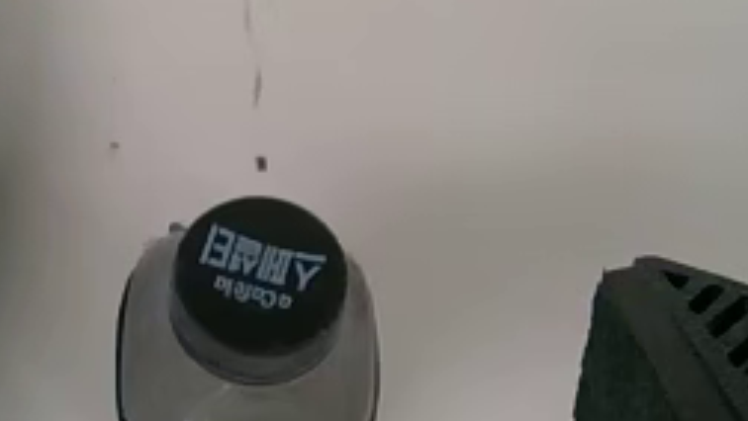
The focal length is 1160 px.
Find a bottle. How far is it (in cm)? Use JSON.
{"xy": [247, 318], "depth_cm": 24.6}
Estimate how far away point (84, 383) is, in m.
0.412
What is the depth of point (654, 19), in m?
0.499
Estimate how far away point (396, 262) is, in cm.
44.0
